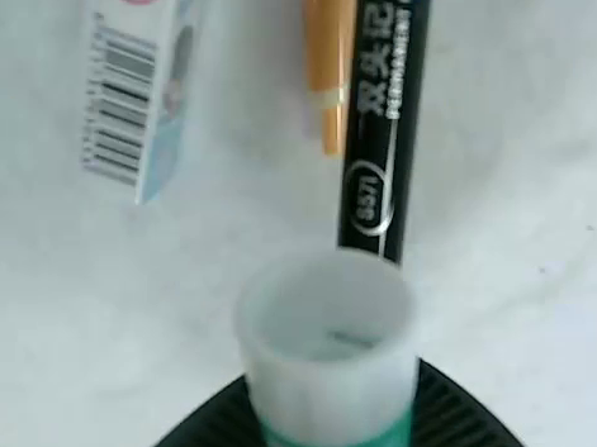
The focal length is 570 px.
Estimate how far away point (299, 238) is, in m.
0.137
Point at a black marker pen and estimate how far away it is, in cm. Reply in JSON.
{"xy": [392, 3], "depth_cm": 9.1}
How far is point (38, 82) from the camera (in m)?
0.127
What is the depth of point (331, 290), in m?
0.087
